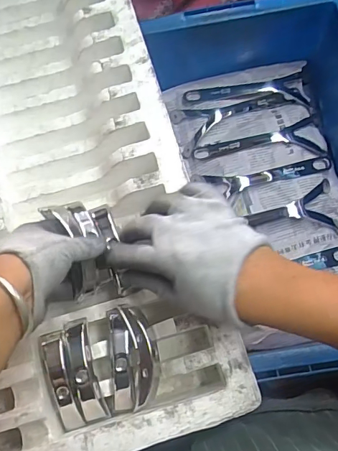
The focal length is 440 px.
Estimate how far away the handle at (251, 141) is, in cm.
70.9
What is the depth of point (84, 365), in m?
0.39
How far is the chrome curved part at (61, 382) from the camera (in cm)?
39.6
